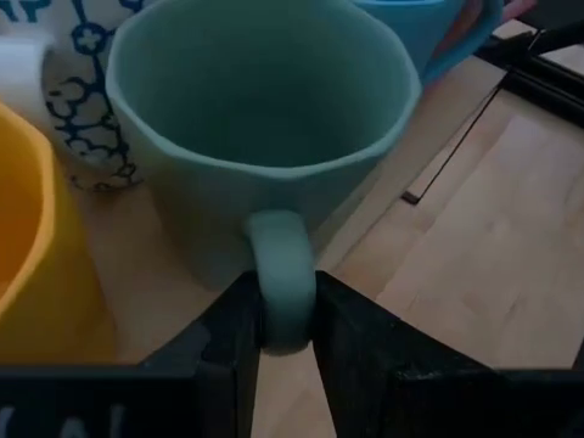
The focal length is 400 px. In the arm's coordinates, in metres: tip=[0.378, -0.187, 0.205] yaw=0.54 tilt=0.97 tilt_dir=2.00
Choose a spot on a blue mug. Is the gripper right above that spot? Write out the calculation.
Blue mug: pixel (421, 18)
Where the gripper would land: (288, 291)
Error right in the picture: about 0.056 m
Error up in the picture: about 0.110 m
Picture right, in the arm's axes = (cos(yaw), sin(yaw)) = (cos(0.54), sin(0.54)) = (0.858, 0.514)
Picture up, in the arm's axes = (-sin(yaw), cos(yaw)) = (-0.514, 0.858)
Move = error right * picture right + error up * picture up = 0.056 * (0.858, 0.514) + 0.110 * (-0.514, 0.858) = (-0.008, 0.123) m
Goal = tip + move = (0.378, -0.187) + (-0.008, 0.123) = (0.370, -0.064) m
Distance to move = sqrt((-0.008)^2 + 0.123^2) = 0.123 m
Lined up (within 0.02 m)? 0.123 >= 0.02, so no
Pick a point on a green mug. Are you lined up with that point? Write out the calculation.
Green mug: pixel (264, 86)
Where the gripper would land: (288, 291)
Error right in the picture: about -0.005 m
Error up in the picture: about 0.082 m
Picture right, in the arm's axes = (cos(yaw), sin(yaw)) = (cos(0.54), sin(0.54)) = (0.858, 0.514)
Picture up, in the arm's axes = (-sin(yaw), cos(yaw)) = (-0.514, 0.858)
Move = error right * picture right + error up * picture up = -0.005 * (0.858, 0.514) + 0.082 * (-0.514, 0.858) = (-0.046, 0.068) m
Goal = tip + move = (0.378, -0.187) + (-0.046, 0.068) = (0.332, -0.119) m
Distance to move = sqrt((-0.046)^2 + 0.068^2) = 0.082 m
Lined up (within 0.02 m)? 0.082 >= 0.02, so no
